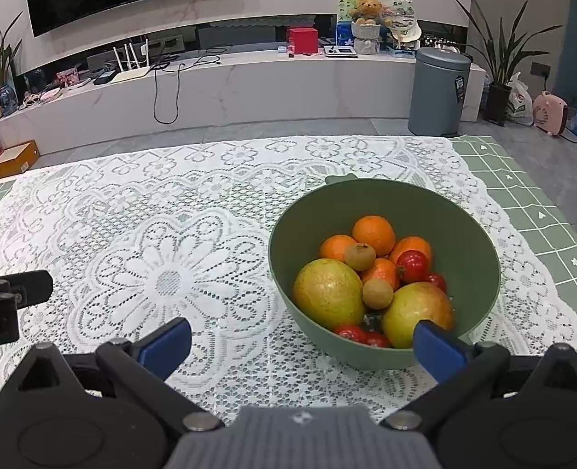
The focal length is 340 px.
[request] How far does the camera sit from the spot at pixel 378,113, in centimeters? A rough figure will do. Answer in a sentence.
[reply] From the lens, the spot at pixel 378,113 is about 160 centimeters away.
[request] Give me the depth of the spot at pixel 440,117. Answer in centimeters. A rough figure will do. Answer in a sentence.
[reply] The distance from the camera to the spot at pixel 440,117 is 137 centimeters.
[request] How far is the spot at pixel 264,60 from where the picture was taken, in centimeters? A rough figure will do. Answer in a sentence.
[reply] The camera sees the spot at pixel 264,60 at a depth of 145 centimeters.
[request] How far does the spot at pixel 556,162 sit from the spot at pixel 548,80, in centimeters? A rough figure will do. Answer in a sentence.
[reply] The actual distance between the spot at pixel 548,80 and the spot at pixel 556,162 is close to 82 centimeters.
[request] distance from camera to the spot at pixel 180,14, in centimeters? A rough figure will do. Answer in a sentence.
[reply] The z-distance from the camera to the spot at pixel 180,14 is 144 centimeters.
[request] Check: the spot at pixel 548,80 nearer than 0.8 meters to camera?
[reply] No
